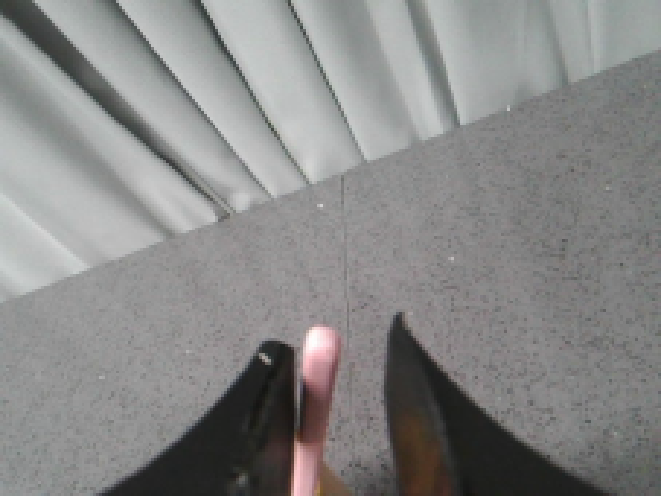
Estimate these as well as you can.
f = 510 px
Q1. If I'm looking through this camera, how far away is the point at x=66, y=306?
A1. 0.615 meters

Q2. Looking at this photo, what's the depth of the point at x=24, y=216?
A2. 0.613 meters

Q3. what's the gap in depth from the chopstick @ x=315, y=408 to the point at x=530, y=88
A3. 0.416 meters

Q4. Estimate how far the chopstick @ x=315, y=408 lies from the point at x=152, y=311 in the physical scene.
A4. 0.463 meters

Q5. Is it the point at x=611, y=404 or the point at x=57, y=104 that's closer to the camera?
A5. The point at x=611, y=404

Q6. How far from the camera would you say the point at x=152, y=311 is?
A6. 0.532 meters

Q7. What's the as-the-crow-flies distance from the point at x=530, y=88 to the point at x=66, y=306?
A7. 0.578 meters

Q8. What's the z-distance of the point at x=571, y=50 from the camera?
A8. 0.505 meters

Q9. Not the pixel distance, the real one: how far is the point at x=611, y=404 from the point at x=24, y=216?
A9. 0.625 meters

